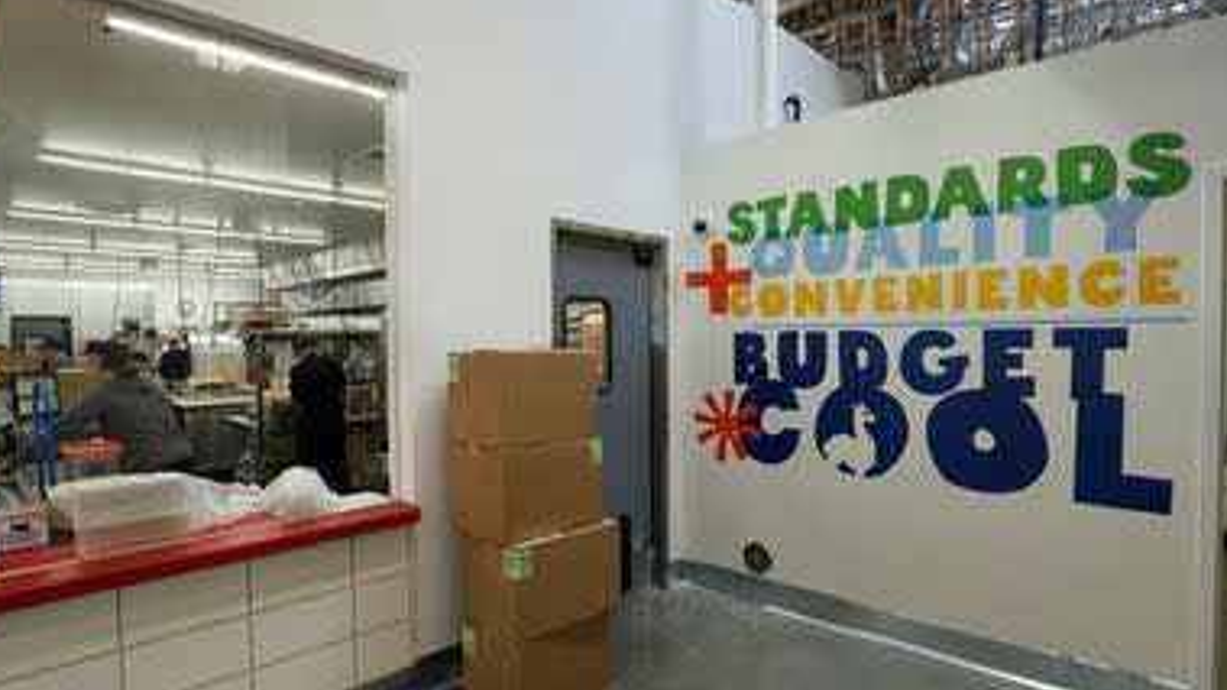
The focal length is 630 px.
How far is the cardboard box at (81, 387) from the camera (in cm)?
396.3
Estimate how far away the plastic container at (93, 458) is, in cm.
342.4
